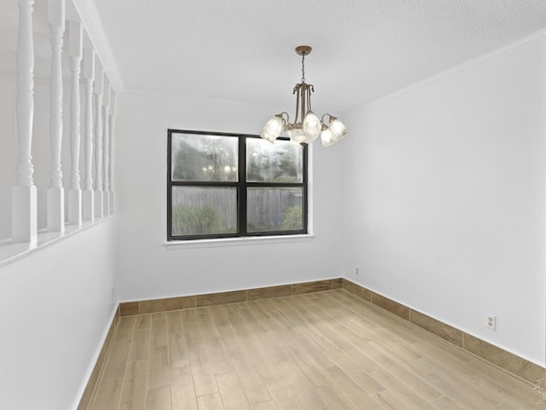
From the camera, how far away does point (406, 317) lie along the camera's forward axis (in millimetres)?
3486

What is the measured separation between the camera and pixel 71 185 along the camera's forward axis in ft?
6.63

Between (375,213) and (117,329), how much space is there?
3.04 m

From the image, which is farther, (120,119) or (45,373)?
(120,119)

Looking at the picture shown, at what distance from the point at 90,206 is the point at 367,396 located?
89.1 inches

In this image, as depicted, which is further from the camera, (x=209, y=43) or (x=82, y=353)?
(x=209, y=43)

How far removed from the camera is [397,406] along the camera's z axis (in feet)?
6.86

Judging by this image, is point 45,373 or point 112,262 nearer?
point 45,373

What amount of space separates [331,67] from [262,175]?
1.77m

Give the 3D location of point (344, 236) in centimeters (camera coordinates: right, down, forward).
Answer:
(100, 44, 463)

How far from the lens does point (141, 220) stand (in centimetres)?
375

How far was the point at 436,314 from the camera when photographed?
3.15 m

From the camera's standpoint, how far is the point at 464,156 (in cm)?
285

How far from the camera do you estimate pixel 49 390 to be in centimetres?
151

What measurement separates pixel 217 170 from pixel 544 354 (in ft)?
11.5

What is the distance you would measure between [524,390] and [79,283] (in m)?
2.99

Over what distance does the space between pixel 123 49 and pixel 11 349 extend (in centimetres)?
229

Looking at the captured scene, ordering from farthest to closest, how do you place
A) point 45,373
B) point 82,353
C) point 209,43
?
1. point 209,43
2. point 82,353
3. point 45,373

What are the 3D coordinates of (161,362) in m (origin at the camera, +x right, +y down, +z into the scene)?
(-0.88, 1.24, 2.68)

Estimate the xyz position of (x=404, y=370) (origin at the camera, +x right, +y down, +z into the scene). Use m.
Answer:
(1.00, 1.25, 2.52)

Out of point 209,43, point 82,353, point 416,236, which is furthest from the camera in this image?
point 416,236

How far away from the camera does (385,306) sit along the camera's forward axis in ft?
12.5

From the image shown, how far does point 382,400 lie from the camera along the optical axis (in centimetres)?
215
